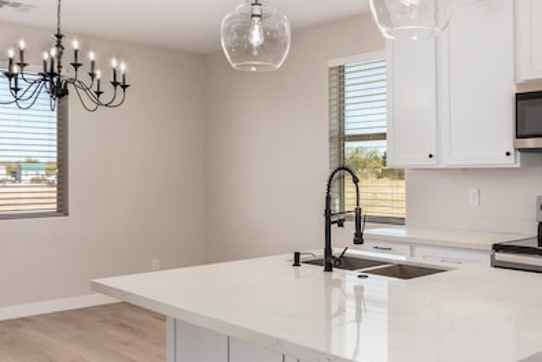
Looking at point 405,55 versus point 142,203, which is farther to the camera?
point 142,203

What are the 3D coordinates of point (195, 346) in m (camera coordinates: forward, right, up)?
(2.24, -0.27, -0.60)

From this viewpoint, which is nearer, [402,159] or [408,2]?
[408,2]

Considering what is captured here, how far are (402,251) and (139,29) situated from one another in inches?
123

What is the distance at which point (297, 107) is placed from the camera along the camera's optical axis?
5.34 metres

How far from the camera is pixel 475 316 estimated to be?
1577 millimetres

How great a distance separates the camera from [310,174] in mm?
5212

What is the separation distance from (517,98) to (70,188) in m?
3.96

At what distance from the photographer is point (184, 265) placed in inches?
249

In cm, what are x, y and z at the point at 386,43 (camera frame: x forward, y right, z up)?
(437, 85, 102)

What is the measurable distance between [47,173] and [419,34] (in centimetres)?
455

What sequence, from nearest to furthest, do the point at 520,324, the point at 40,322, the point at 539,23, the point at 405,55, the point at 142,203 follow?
the point at 520,324, the point at 539,23, the point at 405,55, the point at 40,322, the point at 142,203

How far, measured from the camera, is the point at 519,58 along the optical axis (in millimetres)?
3385

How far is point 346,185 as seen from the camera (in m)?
5.00

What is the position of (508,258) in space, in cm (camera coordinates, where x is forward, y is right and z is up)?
(313, 127, -42)

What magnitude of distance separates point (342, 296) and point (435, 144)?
2.25 metres

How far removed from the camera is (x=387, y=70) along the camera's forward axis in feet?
13.5

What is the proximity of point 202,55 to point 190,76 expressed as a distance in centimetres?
27

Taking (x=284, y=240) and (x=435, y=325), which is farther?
(x=284, y=240)

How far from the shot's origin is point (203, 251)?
6523 mm

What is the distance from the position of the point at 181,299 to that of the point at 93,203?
13.5 ft

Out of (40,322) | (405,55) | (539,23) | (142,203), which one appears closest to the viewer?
(539,23)

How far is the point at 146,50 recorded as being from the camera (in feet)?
19.9
